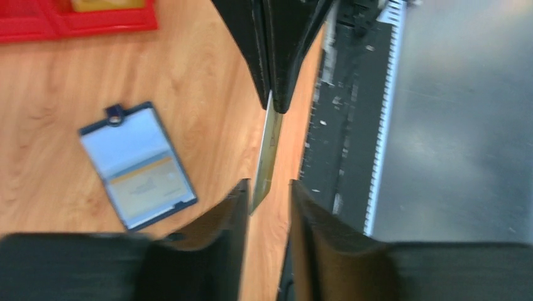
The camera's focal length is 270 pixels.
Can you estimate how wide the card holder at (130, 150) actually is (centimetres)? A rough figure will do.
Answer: 10 centimetres
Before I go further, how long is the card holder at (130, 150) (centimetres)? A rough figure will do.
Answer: 16 centimetres
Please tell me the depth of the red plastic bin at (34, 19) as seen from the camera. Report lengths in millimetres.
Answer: 323 millimetres
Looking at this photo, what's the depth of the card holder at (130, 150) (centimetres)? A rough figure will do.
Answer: 36 centimetres
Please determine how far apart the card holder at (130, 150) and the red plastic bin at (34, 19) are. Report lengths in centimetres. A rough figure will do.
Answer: 19 centimetres
